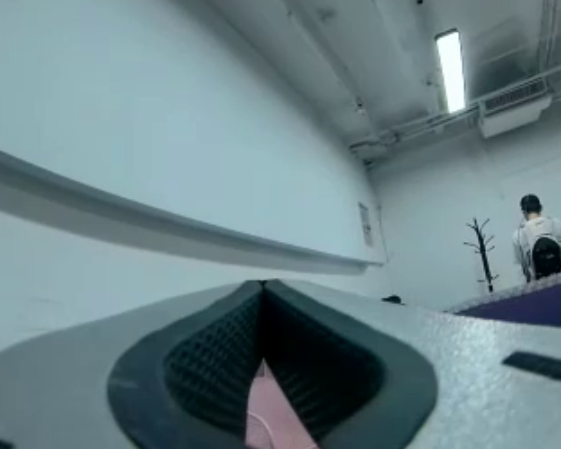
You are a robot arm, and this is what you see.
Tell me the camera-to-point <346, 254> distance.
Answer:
About 9.4 feet
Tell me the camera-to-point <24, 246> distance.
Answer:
About 2.4 feet
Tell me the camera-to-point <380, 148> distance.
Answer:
About 13.2 feet
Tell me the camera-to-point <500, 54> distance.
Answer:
About 8.2 feet
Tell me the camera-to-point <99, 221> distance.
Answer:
About 3.2 feet
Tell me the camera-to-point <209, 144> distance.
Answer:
About 4.6 feet
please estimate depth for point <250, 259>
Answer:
About 5.9 feet
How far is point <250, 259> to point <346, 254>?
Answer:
About 4.6 feet
